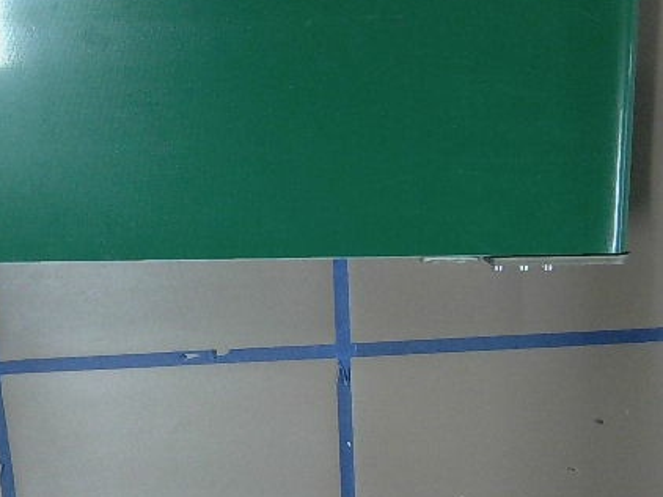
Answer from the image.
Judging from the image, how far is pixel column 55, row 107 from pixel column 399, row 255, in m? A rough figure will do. Approximately 0.21 m
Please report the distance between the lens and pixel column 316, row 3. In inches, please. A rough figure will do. Approximately 16 in
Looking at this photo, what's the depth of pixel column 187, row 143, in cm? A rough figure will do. Approximately 41 cm
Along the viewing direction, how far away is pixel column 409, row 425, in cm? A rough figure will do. Approximately 51 cm
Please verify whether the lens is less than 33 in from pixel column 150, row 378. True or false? True
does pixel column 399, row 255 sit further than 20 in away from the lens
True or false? False
